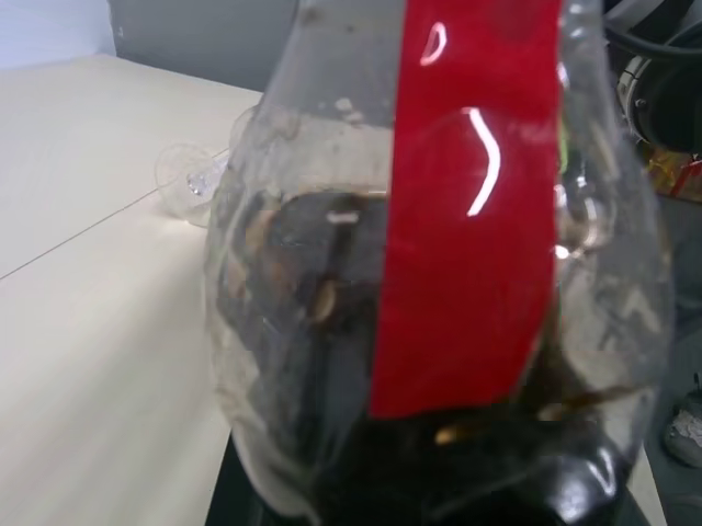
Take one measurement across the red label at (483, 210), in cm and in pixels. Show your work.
Actual size: about 2.8 cm
Edges: (389, 202), (554, 217)
Size in the image = sqrt((554 - 389)^2 + (217 - 202)^2) = 166 px
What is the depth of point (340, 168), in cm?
14.1
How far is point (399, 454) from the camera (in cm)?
6.8
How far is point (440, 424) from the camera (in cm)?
6.7
